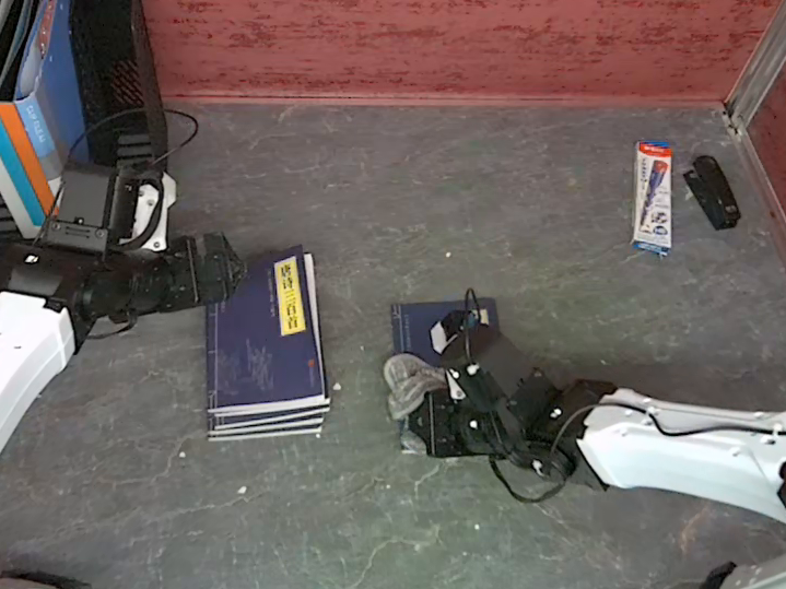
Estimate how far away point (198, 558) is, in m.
0.820
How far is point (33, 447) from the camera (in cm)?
89.3
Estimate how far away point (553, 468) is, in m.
0.646
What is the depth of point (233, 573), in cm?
81.2
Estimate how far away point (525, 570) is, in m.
0.815
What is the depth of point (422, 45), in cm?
117.4
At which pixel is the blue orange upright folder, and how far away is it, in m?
(53, 92), 0.836 m
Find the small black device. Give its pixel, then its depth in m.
(705, 180), 1.097 m
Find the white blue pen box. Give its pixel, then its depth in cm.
(652, 157), 115.5 cm
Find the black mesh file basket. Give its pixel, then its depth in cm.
(128, 102), 115.8 cm
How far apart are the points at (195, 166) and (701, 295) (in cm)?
71.4
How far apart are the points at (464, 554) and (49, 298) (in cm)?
53.0
